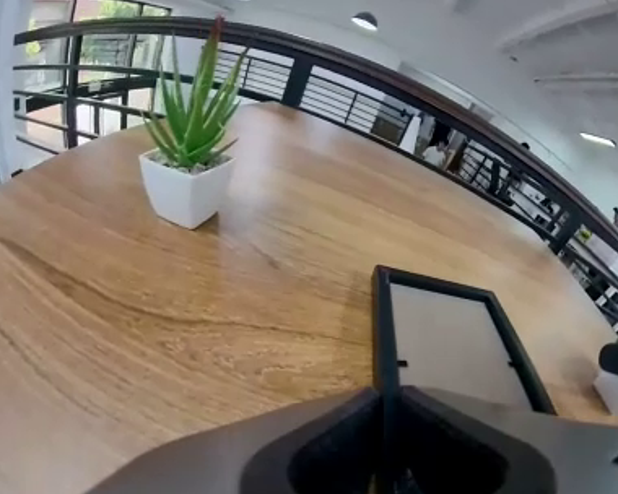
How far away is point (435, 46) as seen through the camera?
382.5 centimetres

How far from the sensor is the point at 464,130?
680mm

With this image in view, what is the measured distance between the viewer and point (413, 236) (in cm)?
27.8

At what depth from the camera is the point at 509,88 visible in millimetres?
3559

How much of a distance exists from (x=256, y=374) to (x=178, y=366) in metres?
0.037

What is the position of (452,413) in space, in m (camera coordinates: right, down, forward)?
(0.046, 0.058, 0.063)

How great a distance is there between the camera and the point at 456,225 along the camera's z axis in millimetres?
364

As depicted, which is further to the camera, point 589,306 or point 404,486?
point 589,306

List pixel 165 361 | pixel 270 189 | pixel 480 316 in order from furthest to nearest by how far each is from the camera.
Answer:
1. pixel 270 189
2. pixel 480 316
3. pixel 165 361

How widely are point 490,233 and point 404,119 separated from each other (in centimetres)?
589.2

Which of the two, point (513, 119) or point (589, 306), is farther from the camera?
point (513, 119)

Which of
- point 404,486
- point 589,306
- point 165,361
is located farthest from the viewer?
point 589,306

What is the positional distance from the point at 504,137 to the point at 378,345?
91.0 centimetres

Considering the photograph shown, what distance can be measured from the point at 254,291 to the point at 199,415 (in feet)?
0.254

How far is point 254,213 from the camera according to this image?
225 mm

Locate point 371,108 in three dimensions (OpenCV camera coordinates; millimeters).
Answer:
(1258, -3203, 5135)

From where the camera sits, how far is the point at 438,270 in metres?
0.232

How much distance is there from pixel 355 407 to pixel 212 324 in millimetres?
87

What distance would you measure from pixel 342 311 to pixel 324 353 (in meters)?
0.035

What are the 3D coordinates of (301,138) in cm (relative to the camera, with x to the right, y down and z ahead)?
(-2.0, -20.8, 46.9)

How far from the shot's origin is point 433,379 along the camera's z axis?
106 mm

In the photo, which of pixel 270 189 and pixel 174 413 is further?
pixel 270 189

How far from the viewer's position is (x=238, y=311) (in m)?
0.142
